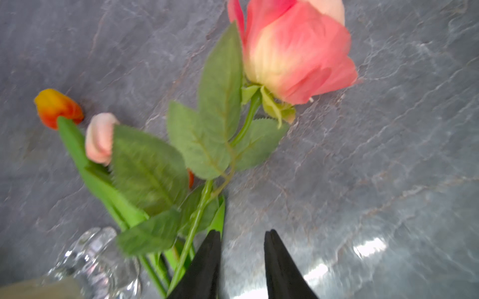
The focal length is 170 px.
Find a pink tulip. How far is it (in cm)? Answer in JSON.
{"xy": [98, 140], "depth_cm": 14.4}
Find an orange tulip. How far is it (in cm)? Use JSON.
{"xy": [55, 105], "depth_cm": 16.7}
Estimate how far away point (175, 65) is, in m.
0.16
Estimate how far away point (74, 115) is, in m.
0.18
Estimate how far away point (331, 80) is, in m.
0.09
